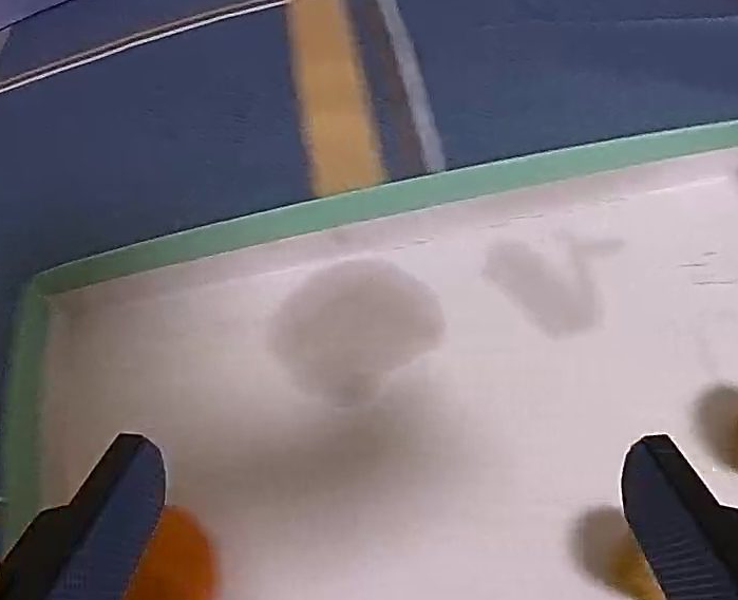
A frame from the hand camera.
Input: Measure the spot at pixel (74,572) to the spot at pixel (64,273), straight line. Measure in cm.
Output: 16.1
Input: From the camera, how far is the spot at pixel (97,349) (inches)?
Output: 9.0
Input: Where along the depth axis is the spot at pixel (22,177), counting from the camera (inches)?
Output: 10.8
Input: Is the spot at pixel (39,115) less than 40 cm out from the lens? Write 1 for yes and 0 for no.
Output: 1
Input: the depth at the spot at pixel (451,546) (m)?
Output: 0.183
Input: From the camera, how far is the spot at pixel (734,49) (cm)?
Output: 24.9
